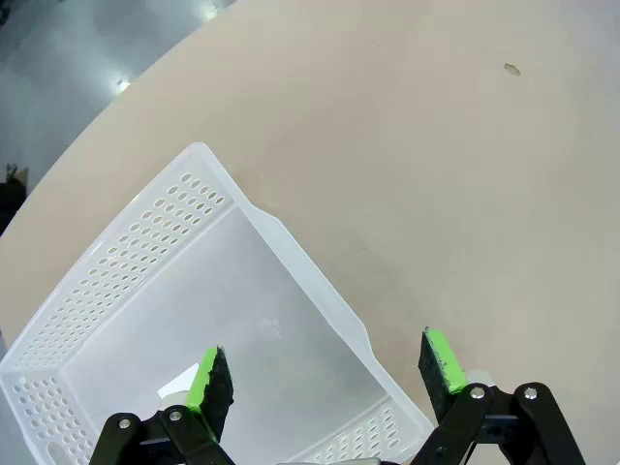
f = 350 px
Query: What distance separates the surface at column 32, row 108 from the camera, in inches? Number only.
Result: 60.0
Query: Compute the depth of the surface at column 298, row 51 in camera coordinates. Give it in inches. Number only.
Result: 10.7
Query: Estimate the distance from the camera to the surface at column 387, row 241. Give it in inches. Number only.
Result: 9.5
